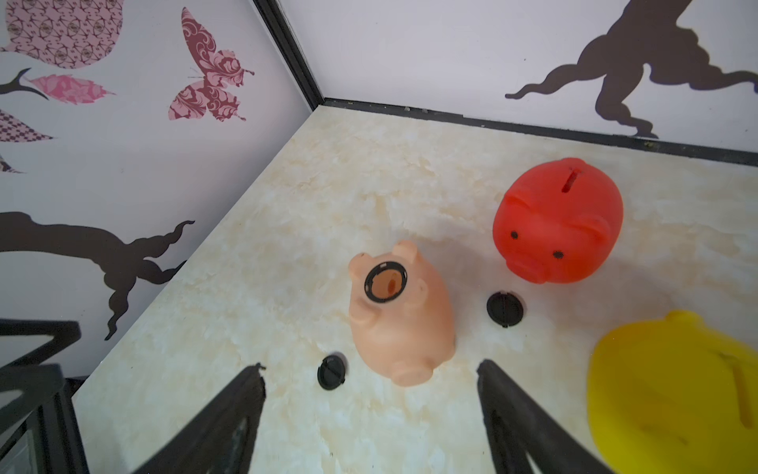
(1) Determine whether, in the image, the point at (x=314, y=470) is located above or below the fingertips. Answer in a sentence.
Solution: The point at (x=314, y=470) appears below the fingertips in the image.
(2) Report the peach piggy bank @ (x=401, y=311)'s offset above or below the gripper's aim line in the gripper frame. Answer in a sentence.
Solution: Go 3.1 in down.
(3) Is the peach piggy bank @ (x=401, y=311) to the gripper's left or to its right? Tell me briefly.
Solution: Hmm, right.
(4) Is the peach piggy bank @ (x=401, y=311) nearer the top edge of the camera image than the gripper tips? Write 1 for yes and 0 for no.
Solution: 1.
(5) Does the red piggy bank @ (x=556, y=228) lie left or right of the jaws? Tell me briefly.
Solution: Hmm, right.
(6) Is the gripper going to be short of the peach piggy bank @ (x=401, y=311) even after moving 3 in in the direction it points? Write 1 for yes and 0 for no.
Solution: 1
